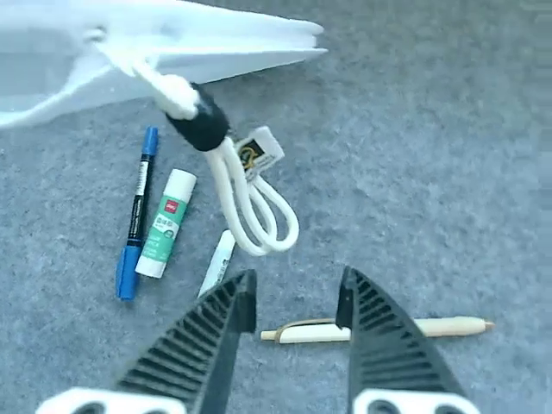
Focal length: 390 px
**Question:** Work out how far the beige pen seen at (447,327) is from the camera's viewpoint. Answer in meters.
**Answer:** Around 0.238 meters.

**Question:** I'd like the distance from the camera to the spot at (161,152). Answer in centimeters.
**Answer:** 33.1 centimeters from the camera.

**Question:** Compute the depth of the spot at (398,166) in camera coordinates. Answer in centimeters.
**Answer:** Close to 28.0 centimeters.

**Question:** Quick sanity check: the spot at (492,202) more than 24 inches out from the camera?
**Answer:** Nope

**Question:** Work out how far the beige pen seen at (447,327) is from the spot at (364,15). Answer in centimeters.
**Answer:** About 24.9 centimeters apart.

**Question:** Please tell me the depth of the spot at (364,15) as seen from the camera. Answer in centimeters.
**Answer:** 32.2 centimeters from the camera.

